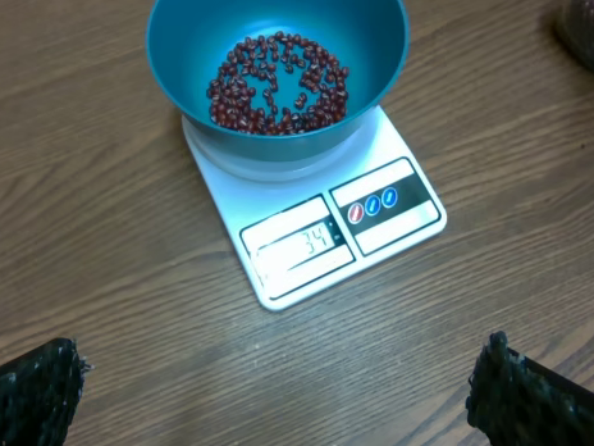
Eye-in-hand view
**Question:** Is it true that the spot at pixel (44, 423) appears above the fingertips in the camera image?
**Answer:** No

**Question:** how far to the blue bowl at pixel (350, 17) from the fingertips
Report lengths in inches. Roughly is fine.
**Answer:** 11 inches

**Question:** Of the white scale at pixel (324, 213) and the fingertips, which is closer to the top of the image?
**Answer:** The white scale at pixel (324, 213)

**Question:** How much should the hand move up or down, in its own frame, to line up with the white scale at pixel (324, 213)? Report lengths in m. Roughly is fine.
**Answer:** Down by 0.06 metres

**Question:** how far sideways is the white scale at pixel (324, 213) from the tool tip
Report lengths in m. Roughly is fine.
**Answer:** Right by 0.03 metres

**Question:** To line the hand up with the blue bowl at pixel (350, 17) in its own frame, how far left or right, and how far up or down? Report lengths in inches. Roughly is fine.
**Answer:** Right by 2 inches, then up by 3 inches

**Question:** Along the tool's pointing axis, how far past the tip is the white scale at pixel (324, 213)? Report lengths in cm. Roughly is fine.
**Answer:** 20 centimetres

